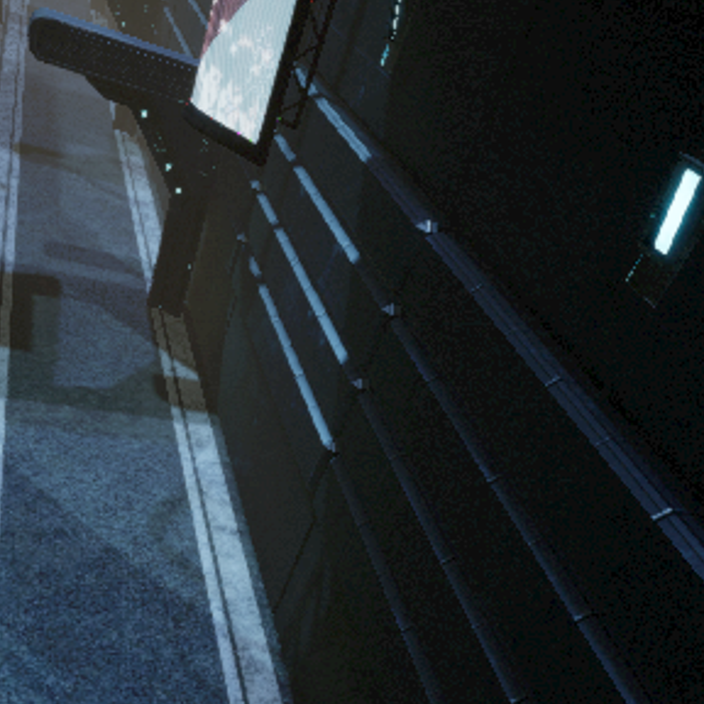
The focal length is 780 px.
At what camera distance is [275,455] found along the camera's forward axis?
459 inches

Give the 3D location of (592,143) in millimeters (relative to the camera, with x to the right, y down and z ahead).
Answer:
(1831, -1509, 6455)

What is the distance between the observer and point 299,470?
10.7 metres

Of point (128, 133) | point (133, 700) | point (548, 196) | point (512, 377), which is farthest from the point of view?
point (128, 133)

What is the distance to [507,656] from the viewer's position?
586cm

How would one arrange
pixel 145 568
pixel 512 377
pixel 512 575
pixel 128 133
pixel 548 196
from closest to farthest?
pixel 512 575
pixel 512 377
pixel 548 196
pixel 145 568
pixel 128 133

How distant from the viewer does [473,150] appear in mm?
8071

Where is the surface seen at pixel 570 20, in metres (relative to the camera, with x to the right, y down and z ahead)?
(1.76, -2.56, 7.05)

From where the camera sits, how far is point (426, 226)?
8.38 meters

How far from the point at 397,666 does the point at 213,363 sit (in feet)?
31.1

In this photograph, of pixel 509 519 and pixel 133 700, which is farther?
pixel 133 700

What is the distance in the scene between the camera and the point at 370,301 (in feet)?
29.7

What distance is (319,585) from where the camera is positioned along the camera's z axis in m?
9.47

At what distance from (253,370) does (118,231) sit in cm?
913

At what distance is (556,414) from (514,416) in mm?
492

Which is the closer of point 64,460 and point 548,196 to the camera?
point 548,196

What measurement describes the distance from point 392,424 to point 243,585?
4575 mm

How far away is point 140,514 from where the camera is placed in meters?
11.7

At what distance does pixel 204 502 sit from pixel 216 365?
364 centimetres

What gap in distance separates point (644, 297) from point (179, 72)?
12.0 meters

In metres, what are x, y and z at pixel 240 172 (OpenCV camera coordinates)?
(-1.99, -3.04, 14.92)

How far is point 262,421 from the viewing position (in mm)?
12403

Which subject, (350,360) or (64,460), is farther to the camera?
(64,460)
